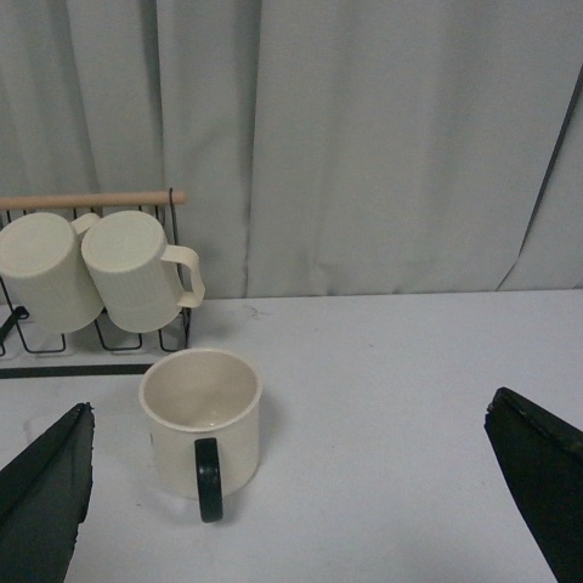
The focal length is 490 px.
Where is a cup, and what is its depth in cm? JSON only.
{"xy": [199, 395], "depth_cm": 43.4}
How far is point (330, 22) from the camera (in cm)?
44.2
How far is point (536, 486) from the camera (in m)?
0.082
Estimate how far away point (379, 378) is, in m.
0.508
